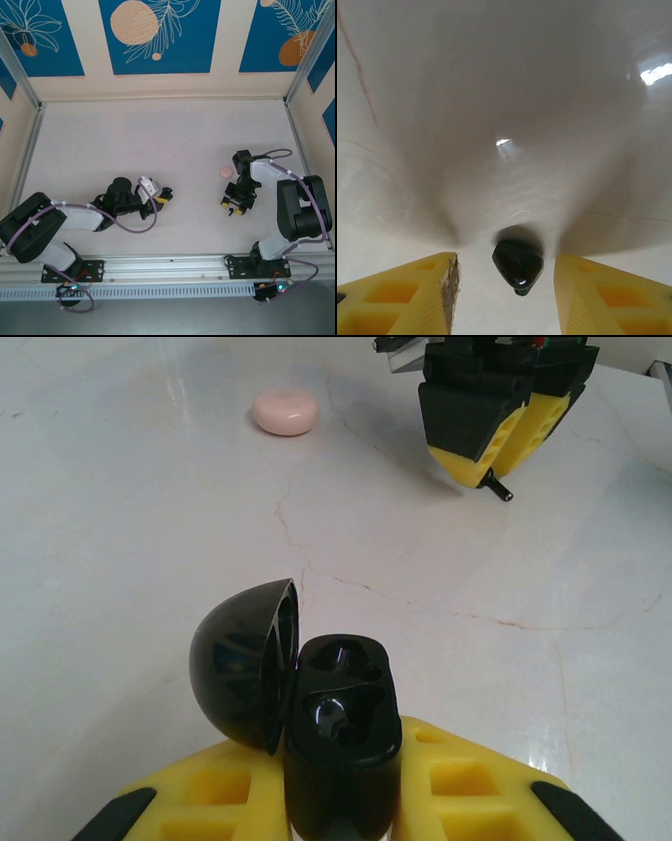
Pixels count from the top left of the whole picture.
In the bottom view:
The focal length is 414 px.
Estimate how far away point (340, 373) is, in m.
0.390
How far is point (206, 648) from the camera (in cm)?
6.8
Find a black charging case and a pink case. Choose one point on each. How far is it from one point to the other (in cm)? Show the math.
Black charging case: at (342, 725), depth ~ 7.7 cm
Pink case: at (285, 411), depth ~ 29.8 cm
Offset in the image plane ~ 15.7 cm
Depth offset = 29.8 - 7.7 = 22.1 cm
Total distance = sqrt(offset in the image plane**2 + depth offset**2) = sqrt(15.7**2 + 22.1**2) = 27.1 cm
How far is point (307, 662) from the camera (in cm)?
8.8
